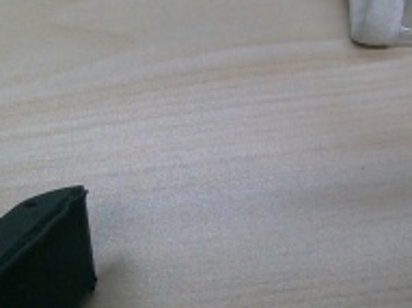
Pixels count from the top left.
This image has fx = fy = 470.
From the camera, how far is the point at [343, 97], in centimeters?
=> 12.4
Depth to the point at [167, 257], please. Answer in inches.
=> 4.2
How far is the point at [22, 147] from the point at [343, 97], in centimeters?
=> 8.5
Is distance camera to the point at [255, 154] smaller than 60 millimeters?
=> no
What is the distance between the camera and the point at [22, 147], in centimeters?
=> 12.5
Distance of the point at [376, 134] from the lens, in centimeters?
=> 11.7
